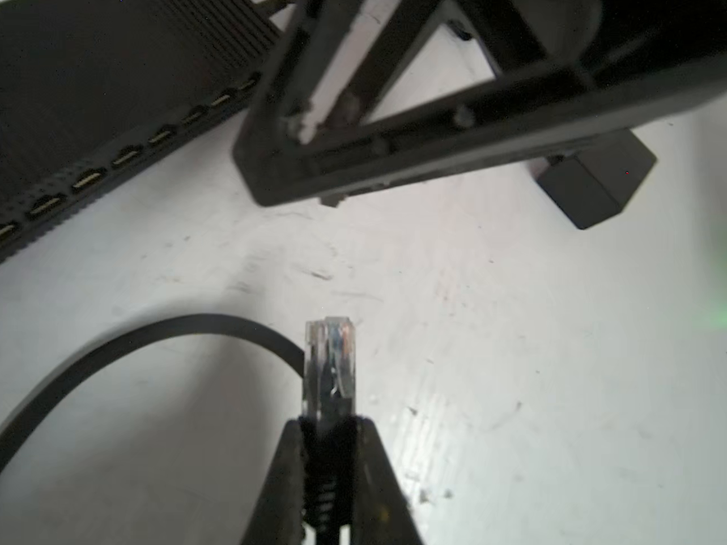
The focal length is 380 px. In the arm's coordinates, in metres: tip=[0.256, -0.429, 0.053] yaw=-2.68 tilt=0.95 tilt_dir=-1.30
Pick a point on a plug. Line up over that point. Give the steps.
Plug: at (330, 366)
Spot straight below the gripper: (323, 439)
Error right in the image ≈ 0.000 m
Error up in the image ≈ 0.016 m
Image right, in the arm's axes = (cos(yaw), sin(yaw)) = (cos(-2.68), sin(-2.68)) = (-0.895, -0.445)
Image up, in the arm's axes = (-sin(yaw), cos(yaw)) = (0.445, -0.895)
Move = error right × image right + error up × image up = 0.000 × (-0.895, -0.445) + 0.016 × (0.445, -0.895) = (0.007, -0.014) m
Target = tip + move = (0.256, -0.429) + (0.007, -0.014) = (0.263, -0.443) m
Length of the move = √(0.007² + (-0.014)²) = 0.016 m
Lined up before the move (within 0.02 m)? 0.016 < 0.02, so yes
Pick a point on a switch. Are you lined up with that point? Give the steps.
Switch: at (21, 111)
Spot straight below the gripper: (323, 439)
Error right in the image ≈ -0.095 m
Error up in the image ≈ 0.085 m
Image right, in the arm's axes = (cos(yaw), sin(yaw)) = (cos(-2.68), sin(-2.68)) = (-0.895, -0.445)
Image up, in the arm's axes = (-sin(yaw), cos(yaw)) = (0.445, -0.895)
Move = error right × image right + error up × image up = -0.095 × (-0.895, -0.445) + 0.085 × (0.445, -0.895) = (0.123, -0.034) m
Target = tip + move = (0.256, -0.429) + (0.123, -0.034) = (0.379, -0.463) m
Length of the move = √(0.123² + (-0.034)²) = 0.128 m
Lined up (within 0.02 m)? 0.128 ≥ 0.02, so no
